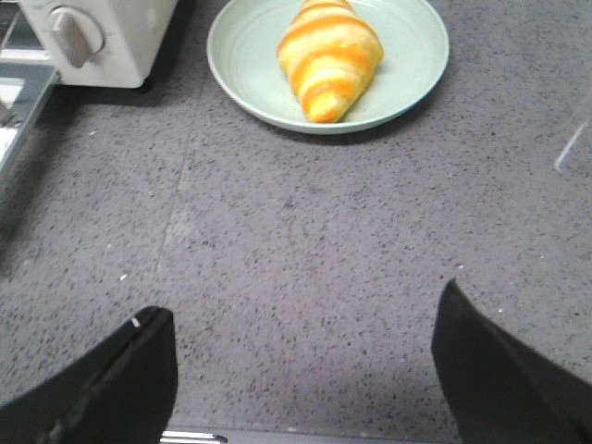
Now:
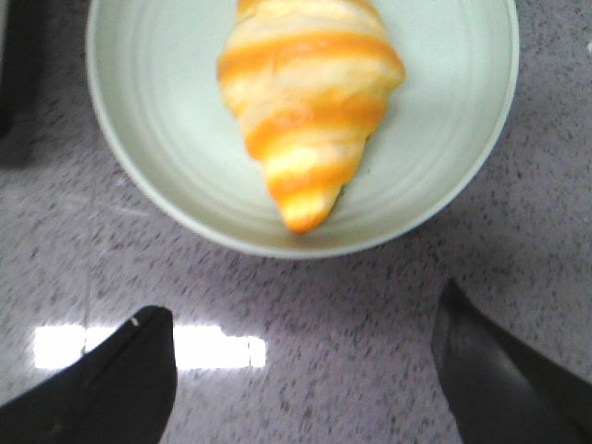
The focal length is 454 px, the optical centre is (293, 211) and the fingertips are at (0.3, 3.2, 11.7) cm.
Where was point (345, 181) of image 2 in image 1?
[349, 99]
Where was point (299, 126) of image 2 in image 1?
[322, 58]
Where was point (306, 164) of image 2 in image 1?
[326, 77]
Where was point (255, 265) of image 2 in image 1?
[290, 157]
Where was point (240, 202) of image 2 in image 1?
[284, 118]
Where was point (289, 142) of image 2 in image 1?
[316, 67]
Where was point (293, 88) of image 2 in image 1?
[320, 40]
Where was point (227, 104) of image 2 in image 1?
[281, 64]
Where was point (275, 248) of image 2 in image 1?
[305, 124]
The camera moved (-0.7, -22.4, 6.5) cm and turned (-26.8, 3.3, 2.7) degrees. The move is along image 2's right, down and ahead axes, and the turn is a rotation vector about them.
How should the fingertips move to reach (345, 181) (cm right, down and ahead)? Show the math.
Same point in image 1: (349, 99)
Lens distortion: small
Corrected for the turn = (349, 99) rotated by (26.8, -3.3, -2.7) degrees = (321, -180)
Disparity in y = -180 − 181 = -361 px
Pixels from centre = -180 − 211 = -391 px
Depth = (focal length × move down − pixels from centre × move ahead) / disparity = (454 × (-22.4) − (-391) × 6.5) / (-361) = (-10169.6 − (-2541.5)) / (-361) = -7628.1 / (-361) = 21.1 cm
Right of the camera = (x − centre x) × depth / focal length = (345 − 293) × 21.1 / 454 = 2.4 cm
Down from the camera = (y − centre y) × depth / focal length = (181 − 211) × 21.1 / 454 = -1.4 cm
Offset = (right, down, depth) − fingertips = (2.4, -1.4, 21.1) − (0.3, 3.2, 11.7) = (2.1, -4.6, 9.4) cm
Between the fingers? no
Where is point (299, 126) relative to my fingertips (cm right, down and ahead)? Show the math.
Same point in image 1: (322, 58)
Lens distortion: small
Corrected for the turn = (322, 58) rotated by (26.8, -3.3, -2.7) degrees = (285, -250)
Disparity in y = -250 − 126 = -376 px
Pixels from centre = -250 − 211 = -461 px
Depth = (focal length × move down − pixels from centre × move ahead) / disparity = (454 × (-22.4) − (-461) × 6.5) / (-376) = (-10169.6 − (-2996.5)) / (-376) = -7173.1 / (-376) = 19.1 cm
Right of the camera = (x − centre x) × depth / focal length = (299 − 293) × 19.1 / 454 = 0.3 cm
Down from the camera = (y − centre y) × depth / focal length = (126 − 211) × 19.1 / 454 = -3.6 cm
Offset = (right, down, depth) − fingertips = (0.3, -3.6, 19.1) − (0.3, 3.2, 11.7) = (0.0, -6.8, 7.4) cm
Between the fingers? no
